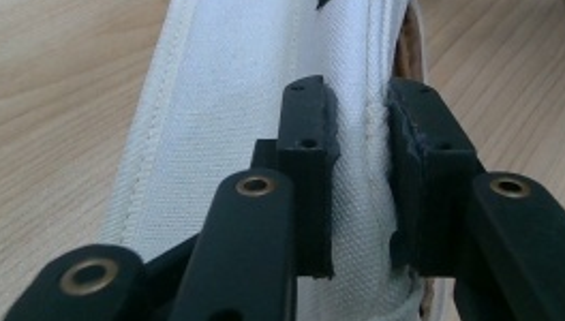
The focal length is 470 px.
Is it the case that pixel (247, 202) lies farther from the camera than pixel (352, 28)? Write 1 for yes and 0 for no.
=> 0
Is it the case that pixel (105, 270) lies farther from the camera than pixel (354, 264)? Write 1 for yes and 0 for no.
=> 0
Is it the case that pixel (551, 80) lies farther from the camera than pixel (105, 174)? Write 1 for yes and 0 for no.
=> 1
Find the distance between pixel (514, 105) and the camera.
=> About 0.224 m from the camera.
Straight-line distance, pixel (247, 202) to pixel (105, 270)?
=> Approximately 0.022 m.
Distance, pixel (352, 28) to pixel (551, 80)?
=> 0.167 m or so.
how far apart pixel (105, 174) and pixel (514, 105)
=> It comes to 0.191 m.
